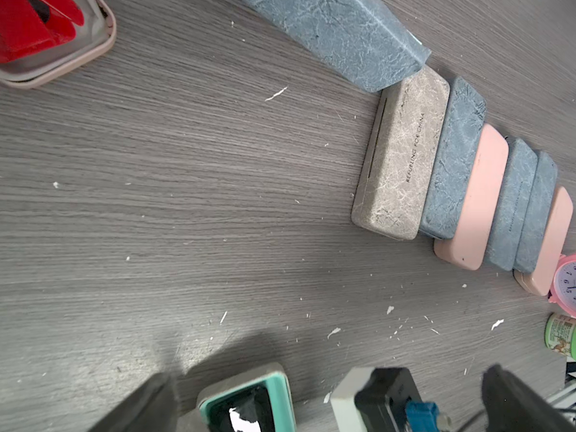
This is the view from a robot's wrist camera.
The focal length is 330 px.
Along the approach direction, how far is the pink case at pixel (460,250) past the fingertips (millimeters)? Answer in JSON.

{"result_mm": 252}

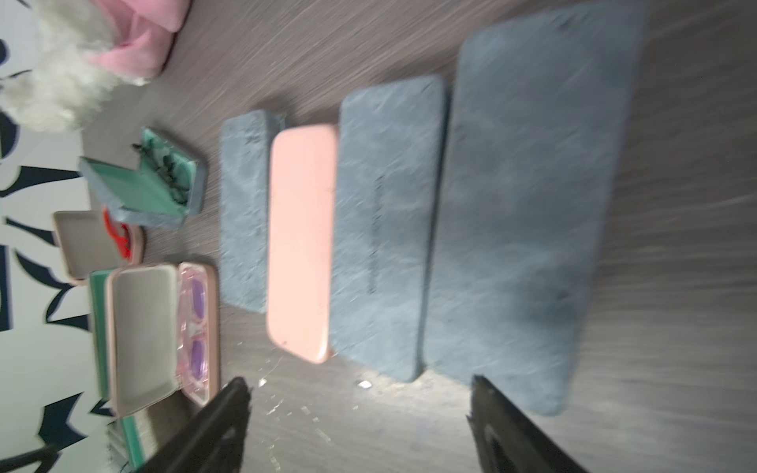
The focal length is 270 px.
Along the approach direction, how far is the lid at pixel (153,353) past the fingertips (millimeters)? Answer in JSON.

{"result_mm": 181}

